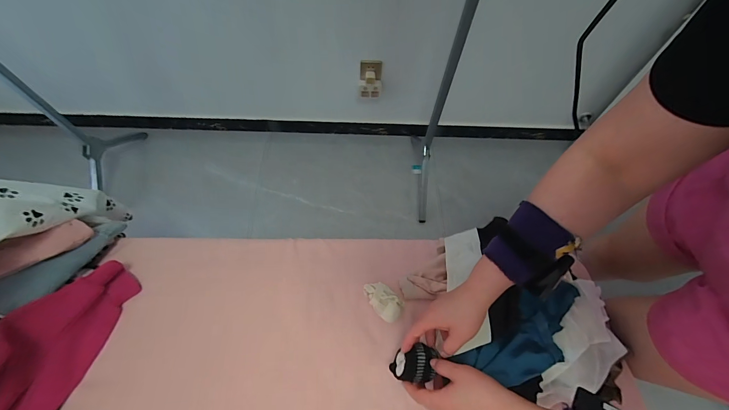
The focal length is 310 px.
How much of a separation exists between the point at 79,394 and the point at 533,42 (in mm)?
1548

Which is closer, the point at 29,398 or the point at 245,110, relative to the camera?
the point at 29,398

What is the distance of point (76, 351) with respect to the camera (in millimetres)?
501

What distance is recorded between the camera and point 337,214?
1.34 m

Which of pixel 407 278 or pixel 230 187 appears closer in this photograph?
pixel 407 278

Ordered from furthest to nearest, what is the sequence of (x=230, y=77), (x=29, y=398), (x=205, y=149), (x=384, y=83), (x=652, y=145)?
(x=205, y=149), (x=384, y=83), (x=230, y=77), (x=29, y=398), (x=652, y=145)

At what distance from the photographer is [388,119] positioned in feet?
4.88

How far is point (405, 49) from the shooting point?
3.630ft

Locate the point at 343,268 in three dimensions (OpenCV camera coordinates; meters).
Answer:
(-0.042, 0.128, 0.618)

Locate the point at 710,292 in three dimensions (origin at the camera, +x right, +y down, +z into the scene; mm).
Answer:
(518, 132, 462)

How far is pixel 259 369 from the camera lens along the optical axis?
0.53 meters

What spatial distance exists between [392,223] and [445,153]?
0.46 meters

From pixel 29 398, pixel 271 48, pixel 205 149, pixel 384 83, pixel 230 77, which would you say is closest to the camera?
pixel 29 398

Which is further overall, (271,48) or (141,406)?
(271,48)

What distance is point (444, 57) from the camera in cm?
118.4

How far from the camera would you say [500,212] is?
1.37 meters

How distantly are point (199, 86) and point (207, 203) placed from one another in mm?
498

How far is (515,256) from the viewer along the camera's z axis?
400 mm

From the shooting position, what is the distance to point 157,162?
1433mm

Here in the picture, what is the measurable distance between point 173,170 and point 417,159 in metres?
1.15

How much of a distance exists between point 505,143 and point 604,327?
1.18 meters

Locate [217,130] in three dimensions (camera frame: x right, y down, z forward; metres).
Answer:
(-0.740, -0.375, 1.552)

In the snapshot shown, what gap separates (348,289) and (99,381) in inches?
17.26
